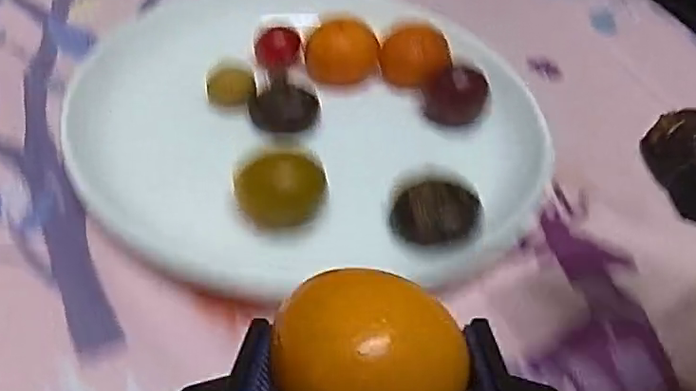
Imagine looking back at the camera from the far side of the scene. Would the red cherry tomato at x=277, y=49 be on your left or right compared to the dark purple round fruit at x=457, y=92? Return JSON.

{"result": "right"}

Does the red cherry tomato at x=277, y=49 sit sideways between the dark purple round fruit at x=457, y=92 and the image's left edge? Return JSON.

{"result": "yes"}

